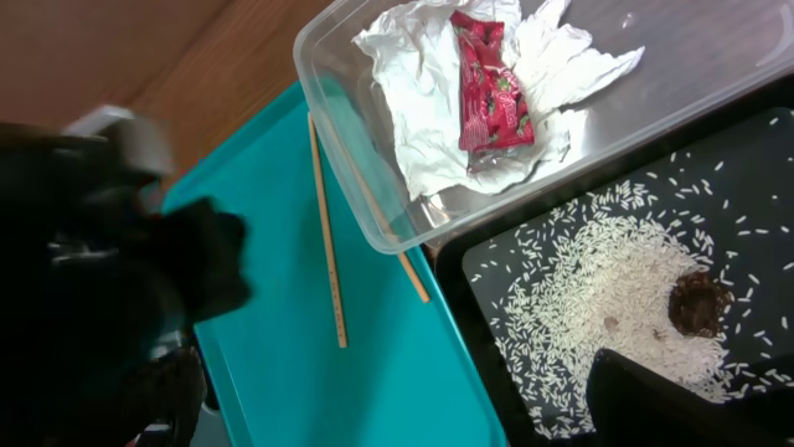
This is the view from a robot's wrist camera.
Should the gripper go up or down in the onboard camera view so it's aimed squarely at the napkin at (410,86)? Up.
You're trying to reach the napkin at (410,86). Move left or right? Right.
if the hand moves 150mm straight ahead, does it still fall short of the napkin at (410,86) Yes.
Is the black tray at (768,162) left or right of the robot hand? Right.
Tell me the along-axis distance from the gripper's tips to the black tray at (768,162). Answer in mm. About 182mm.
